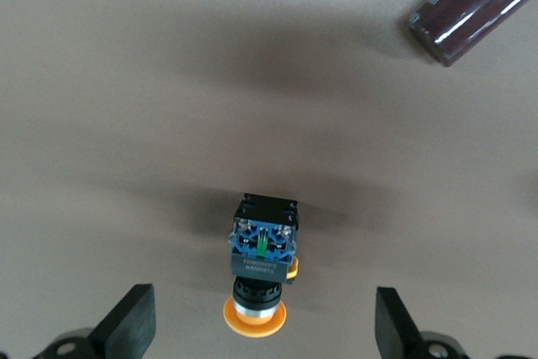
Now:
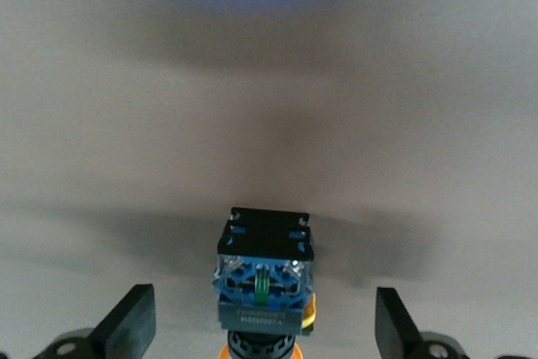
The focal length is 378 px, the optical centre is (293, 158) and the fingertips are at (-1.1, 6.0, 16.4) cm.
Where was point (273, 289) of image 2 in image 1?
[269, 246]
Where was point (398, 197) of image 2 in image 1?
[358, 193]
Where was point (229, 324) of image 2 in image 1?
[237, 271]
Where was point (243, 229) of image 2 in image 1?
[252, 205]
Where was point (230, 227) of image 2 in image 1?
[243, 204]
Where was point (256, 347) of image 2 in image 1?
[254, 291]
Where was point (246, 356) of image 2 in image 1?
[246, 297]
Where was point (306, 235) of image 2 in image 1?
[294, 213]
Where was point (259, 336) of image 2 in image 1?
[257, 282]
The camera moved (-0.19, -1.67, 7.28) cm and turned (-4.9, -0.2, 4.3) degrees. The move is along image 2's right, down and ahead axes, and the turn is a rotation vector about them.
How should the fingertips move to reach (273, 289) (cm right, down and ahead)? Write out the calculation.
In image 1: (269, 246)
Lens distortion: small
With the camera's turn undone = (269, 246) rotated by (4.9, 0.2, -4.3) degrees = (276, 214)
Disparity in y = 214 - 289 = -75 px
Pixels from centre = 214 - 158 = 56 px
Depth = (focal length × move down - pixels from centre × move ahead) / disparity = (378 × (-1.67) - 56 × 7.28) / (-75) = (-631.26 - 407.68) / (-75) = -1038.94 / (-75) = 13.9 cm
Right of the camera = (x - centre x) × depth / focal length = (273 - 293) × 13.9 / 378 = -0.7 cm
Down from the camera = (y - centre y) × depth / focal length = (289 - 158) × 13.9 / 378 = 4.8 cm
Offset = (right, down, depth) - fingertips = (-0.7, 4.8, 13.9) - (-1.1, 6.0, 16.4) = (0.4, -1.2, -2.5) cm
Would the fingertips close on that exact spot? maybe
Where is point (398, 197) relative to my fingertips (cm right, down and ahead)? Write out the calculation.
In image 1: (358, 193)
Lens distortion: small
With the camera's turn undone = (358, 193) rotated by (4.9, 0.2, -4.3) degrees = (360, 156)
Disparity in y = 156 - 197 = -41 px
Pixels from centre = 156 - 158 = -2 px
Depth = (focal length × move down - pixels from centre × move ahead) / disparity = (378 × (-1.67) - (-2) × 7.28) / (-41) = (-631.26 - (-14.56)) / (-41) = -616.7 / (-41) = 15.0 cm
Right of the camera = (x - centre x) × depth / focal length = (398 - 293) × 15.0 / 378 = 4.2 cm
Down from the camera = (y - centre y) × depth / focal length = (197 - 158) × 15.0 / 378 = 1.5 cm
Offset = (right, down, depth) - fingertips = (4.2, 1.5, 15.0) - (-1.1, 6.0, 16.4) = (5.3, -4.5, -1.4) cm
Would the fingertips close on that exact spot? no
